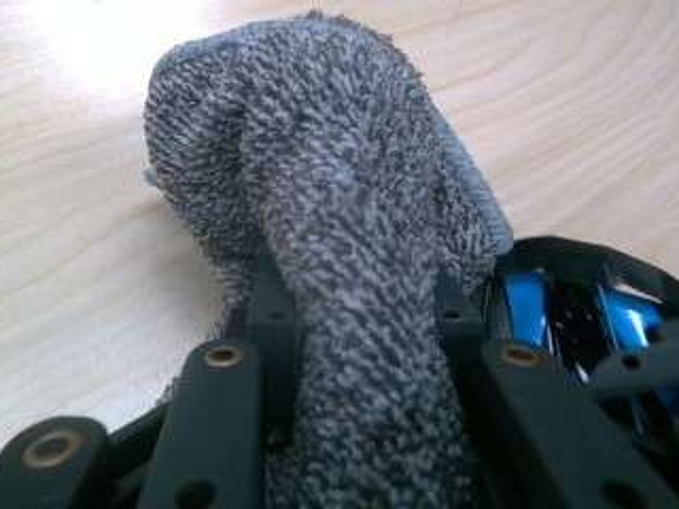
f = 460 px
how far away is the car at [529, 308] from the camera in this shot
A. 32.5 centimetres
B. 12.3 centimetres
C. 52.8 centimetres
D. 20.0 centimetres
B. 12.3 centimetres
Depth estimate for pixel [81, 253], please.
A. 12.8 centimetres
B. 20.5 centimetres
A. 12.8 centimetres
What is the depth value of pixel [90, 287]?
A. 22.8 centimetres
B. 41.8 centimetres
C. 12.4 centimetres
C. 12.4 centimetres
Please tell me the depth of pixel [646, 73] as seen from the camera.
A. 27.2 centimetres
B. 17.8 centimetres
A. 27.2 centimetres
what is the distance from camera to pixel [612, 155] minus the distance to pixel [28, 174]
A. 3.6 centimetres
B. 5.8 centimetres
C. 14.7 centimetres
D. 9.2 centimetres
D. 9.2 centimetres
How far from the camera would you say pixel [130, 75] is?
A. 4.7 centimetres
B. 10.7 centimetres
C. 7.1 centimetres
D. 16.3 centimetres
D. 16.3 centimetres
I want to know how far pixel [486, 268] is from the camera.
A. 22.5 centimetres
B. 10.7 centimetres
B. 10.7 centimetres
